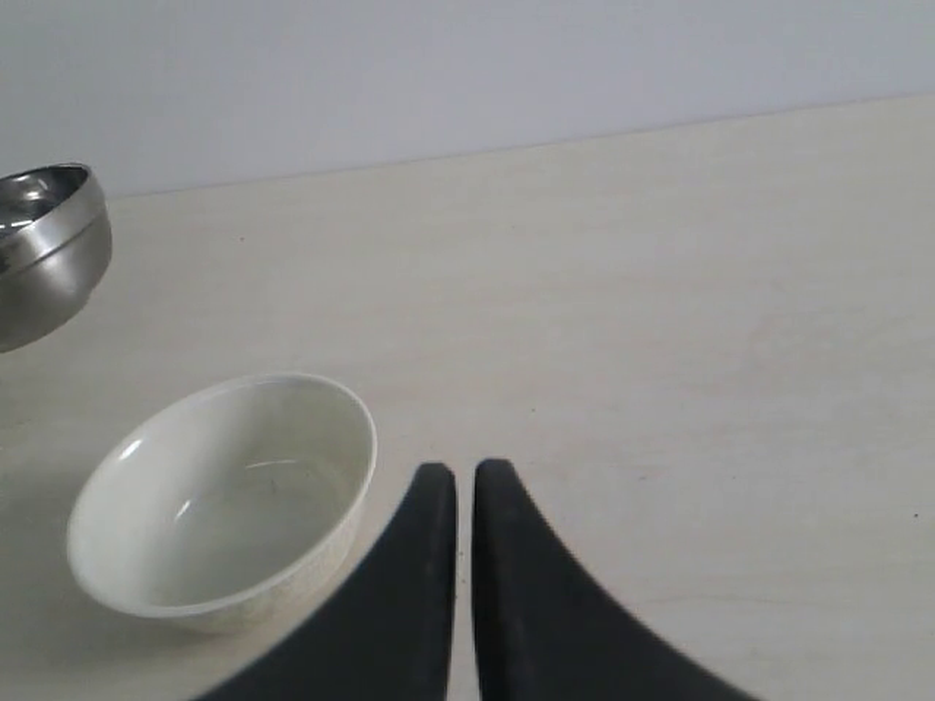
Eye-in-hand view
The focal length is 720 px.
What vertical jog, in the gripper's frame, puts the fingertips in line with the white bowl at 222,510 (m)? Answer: 0.134m down.
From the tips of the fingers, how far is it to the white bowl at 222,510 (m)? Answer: About 0.262m.
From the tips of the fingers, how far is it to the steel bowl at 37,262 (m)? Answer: About 0.274m.
